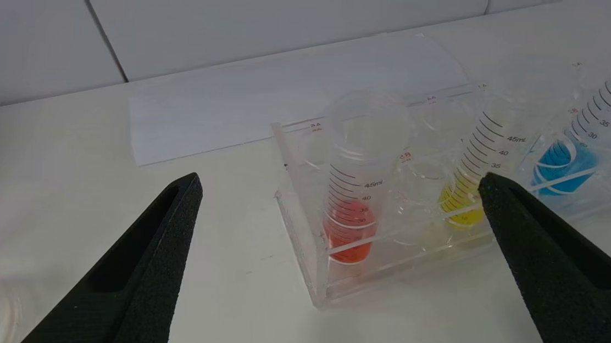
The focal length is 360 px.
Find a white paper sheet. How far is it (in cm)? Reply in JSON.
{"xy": [207, 110], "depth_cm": 30.8}
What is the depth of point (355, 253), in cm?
18.8
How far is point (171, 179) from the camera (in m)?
0.268
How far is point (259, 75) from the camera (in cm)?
33.7
